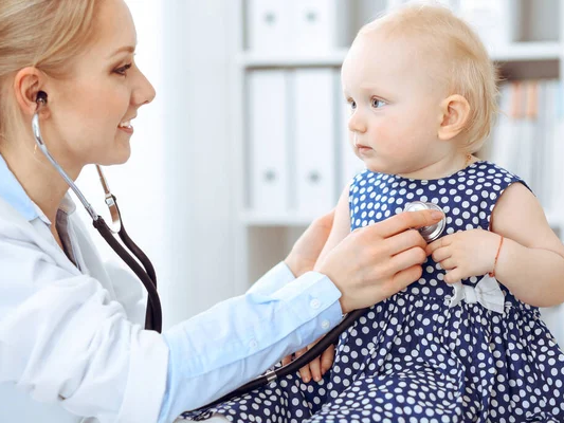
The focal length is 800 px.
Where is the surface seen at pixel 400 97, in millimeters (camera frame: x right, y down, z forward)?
(175, -168, 1184)

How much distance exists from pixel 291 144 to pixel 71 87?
1.35 m

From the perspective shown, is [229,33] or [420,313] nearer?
[420,313]

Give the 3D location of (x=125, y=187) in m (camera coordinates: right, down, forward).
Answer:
(-0.41, -0.06, 2.09)

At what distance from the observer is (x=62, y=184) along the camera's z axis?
1263mm

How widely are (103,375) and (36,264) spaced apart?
0.57 feet

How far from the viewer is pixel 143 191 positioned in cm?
217

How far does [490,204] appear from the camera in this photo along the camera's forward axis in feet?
3.77

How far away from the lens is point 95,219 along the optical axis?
4.01 feet

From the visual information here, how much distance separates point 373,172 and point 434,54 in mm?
225

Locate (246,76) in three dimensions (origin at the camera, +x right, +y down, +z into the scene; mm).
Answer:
(-113, -425, 2527)

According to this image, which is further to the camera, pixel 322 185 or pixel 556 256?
pixel 322 185

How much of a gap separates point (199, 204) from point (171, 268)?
28 centimetres

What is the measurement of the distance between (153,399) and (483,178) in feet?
1.84

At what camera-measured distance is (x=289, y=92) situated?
246 centimetres

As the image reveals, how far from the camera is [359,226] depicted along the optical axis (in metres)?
1.25

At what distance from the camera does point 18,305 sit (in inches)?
40.2

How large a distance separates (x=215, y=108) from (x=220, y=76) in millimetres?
102

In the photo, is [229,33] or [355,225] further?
[229,33]

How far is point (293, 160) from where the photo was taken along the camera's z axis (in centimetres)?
248

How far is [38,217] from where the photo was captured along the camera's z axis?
3.78 feet
